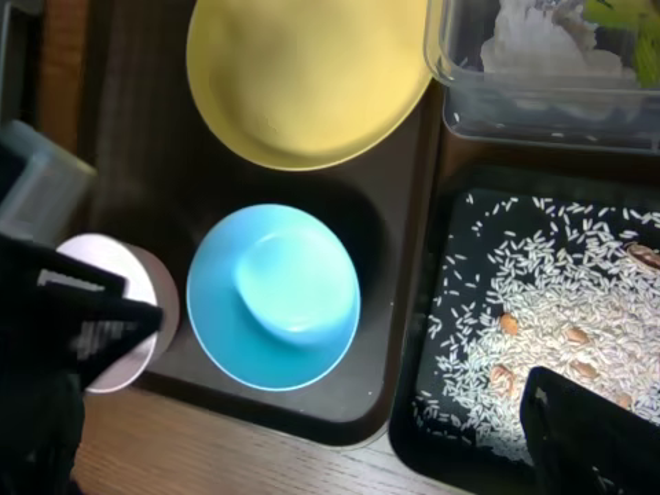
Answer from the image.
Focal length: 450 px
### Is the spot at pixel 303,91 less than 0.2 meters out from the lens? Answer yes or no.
no

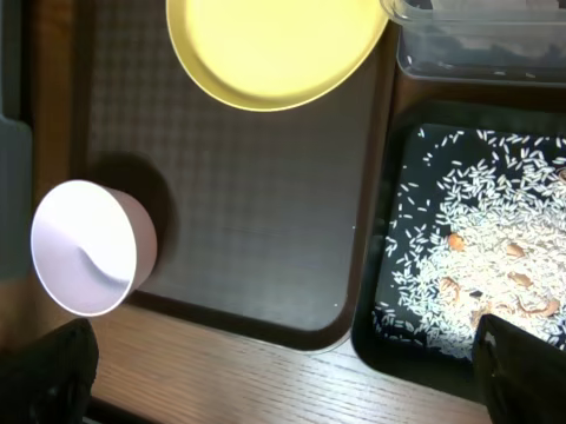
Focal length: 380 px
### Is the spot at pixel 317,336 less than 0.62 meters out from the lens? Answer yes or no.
yes

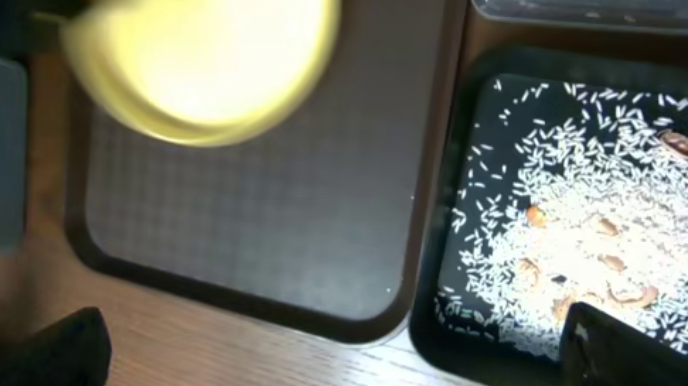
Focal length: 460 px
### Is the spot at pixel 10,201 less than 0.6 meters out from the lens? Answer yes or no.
yes

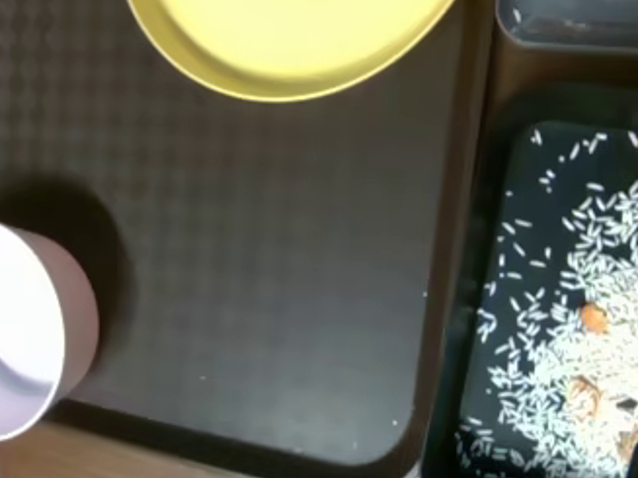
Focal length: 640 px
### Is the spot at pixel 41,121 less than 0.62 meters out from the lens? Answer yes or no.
yes

